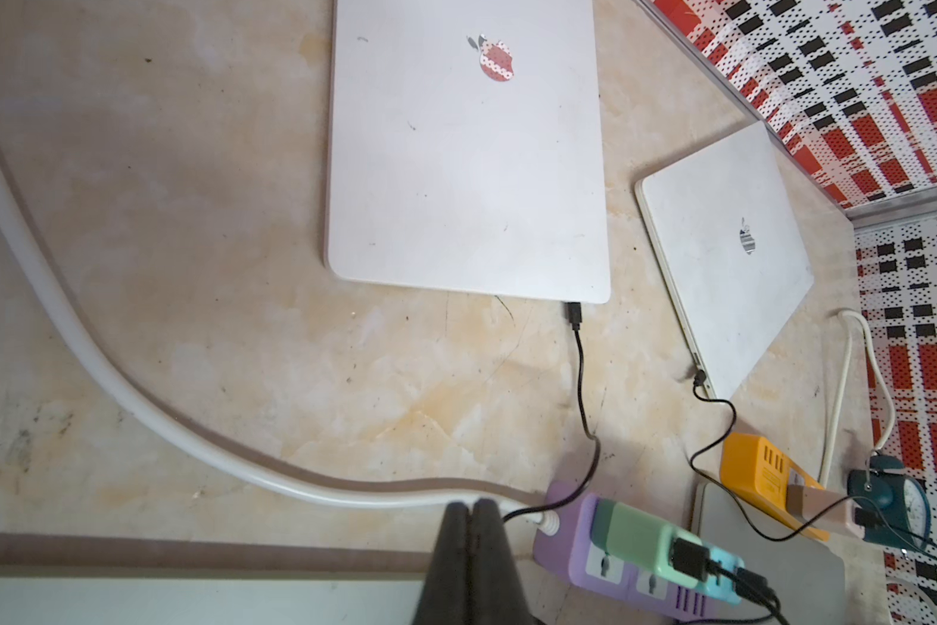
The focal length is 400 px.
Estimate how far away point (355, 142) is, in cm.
21.5
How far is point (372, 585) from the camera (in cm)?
19.0
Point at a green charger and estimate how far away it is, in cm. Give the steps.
Location: (631, 533)
Edge pixels: (637, 565), (659, 518)
Span in pixels = √((659 - 637)² + (565 - 518)²) = 52 px
True span ≈ 2.7 cm
Distance = focal length · true span / span in pixels = 400 · 2.7 / 52 = 20.8 cm
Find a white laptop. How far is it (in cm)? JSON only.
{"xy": [468, 186], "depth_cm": 25.1}
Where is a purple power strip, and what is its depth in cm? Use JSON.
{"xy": [567, 553], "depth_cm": 23.7}
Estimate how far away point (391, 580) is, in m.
0.196
